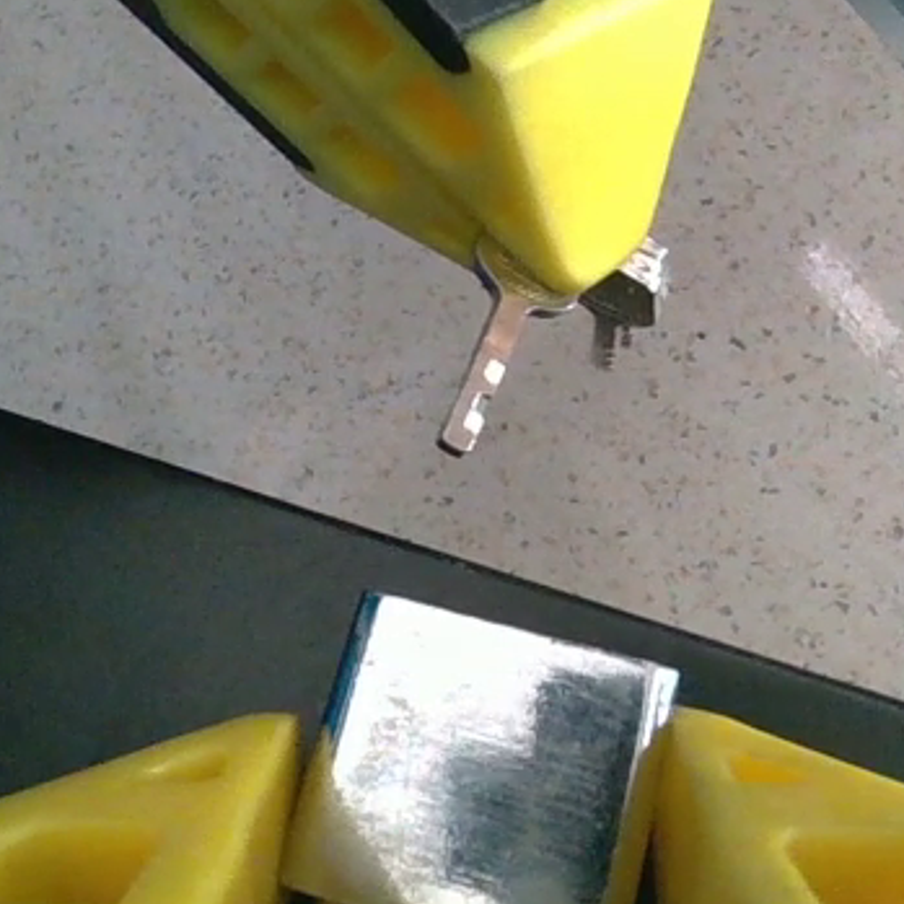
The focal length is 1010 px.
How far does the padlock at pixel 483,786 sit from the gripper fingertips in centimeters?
1.0
